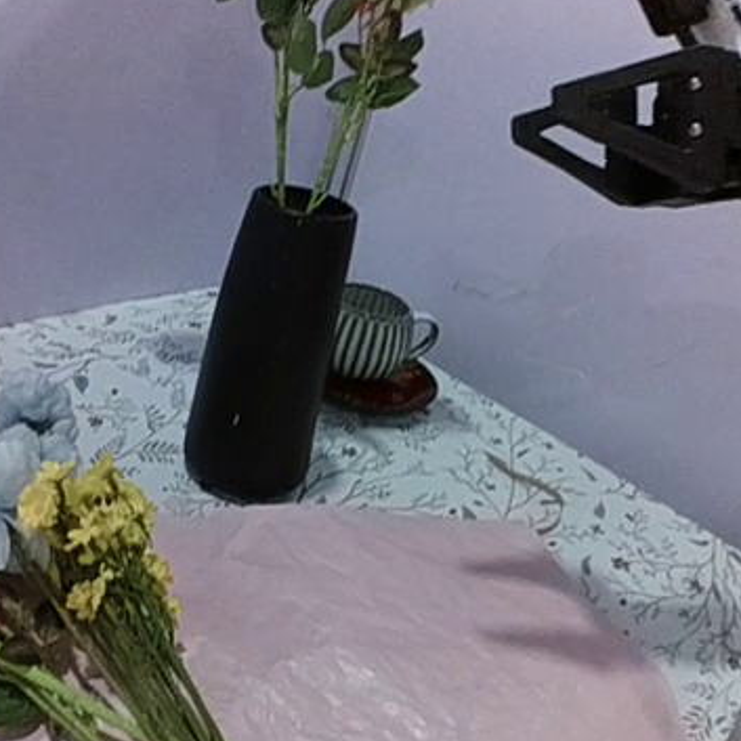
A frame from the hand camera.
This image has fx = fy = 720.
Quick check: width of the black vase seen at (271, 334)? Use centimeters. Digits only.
8.4
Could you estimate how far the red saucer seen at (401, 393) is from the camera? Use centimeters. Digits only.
69.1
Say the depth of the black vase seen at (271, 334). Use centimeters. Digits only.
44.8
